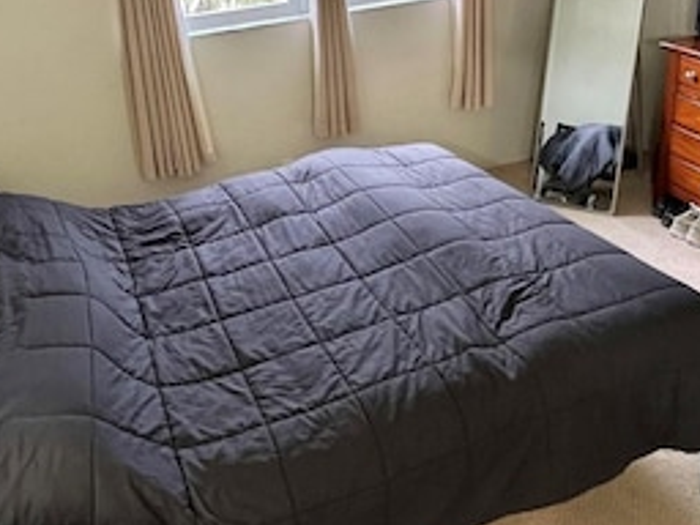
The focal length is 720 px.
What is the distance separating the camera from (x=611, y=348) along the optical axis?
173 centimetres

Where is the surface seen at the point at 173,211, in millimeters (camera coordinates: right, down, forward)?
(-618, -186, 2449)

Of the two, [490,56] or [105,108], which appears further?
[490,56]

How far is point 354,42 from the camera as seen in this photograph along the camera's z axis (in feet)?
11.2

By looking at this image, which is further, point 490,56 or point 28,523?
point 490,56

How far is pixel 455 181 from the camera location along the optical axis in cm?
251

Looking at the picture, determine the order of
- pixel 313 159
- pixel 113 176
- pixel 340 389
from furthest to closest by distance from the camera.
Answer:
pixel 113 176 → pixel 313 159 → pixel 340 389

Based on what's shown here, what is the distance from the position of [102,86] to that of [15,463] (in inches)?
82.7

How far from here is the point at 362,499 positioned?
1510 mm

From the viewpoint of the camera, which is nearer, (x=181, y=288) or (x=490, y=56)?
(x=181, y=288)

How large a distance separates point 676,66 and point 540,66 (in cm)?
86

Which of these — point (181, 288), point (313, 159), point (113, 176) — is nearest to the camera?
point (181, 288)

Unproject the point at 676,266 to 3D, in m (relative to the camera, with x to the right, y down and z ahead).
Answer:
(1.35, -0.01, 3.17)

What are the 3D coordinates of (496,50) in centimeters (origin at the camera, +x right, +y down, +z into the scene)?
(77, -114, 379)

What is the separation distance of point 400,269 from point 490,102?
2.09 m

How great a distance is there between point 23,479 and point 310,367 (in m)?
0.65

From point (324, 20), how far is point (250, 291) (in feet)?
5.56

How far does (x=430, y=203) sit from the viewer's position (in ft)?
7.75

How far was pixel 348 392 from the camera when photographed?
1620 mm

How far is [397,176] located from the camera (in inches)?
102

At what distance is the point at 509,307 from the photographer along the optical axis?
1857 mm

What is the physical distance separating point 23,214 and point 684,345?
183 cm

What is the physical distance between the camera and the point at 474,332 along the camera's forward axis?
70.0 inches
